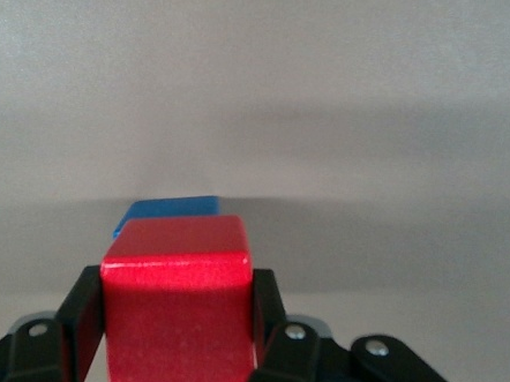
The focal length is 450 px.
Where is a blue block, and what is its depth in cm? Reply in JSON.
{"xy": [187, 204], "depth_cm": 24.1}
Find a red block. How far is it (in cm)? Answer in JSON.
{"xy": [177, 274], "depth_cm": 14.3}
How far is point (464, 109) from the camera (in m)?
0.240
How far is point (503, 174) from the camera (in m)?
0.244
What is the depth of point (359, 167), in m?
0.245
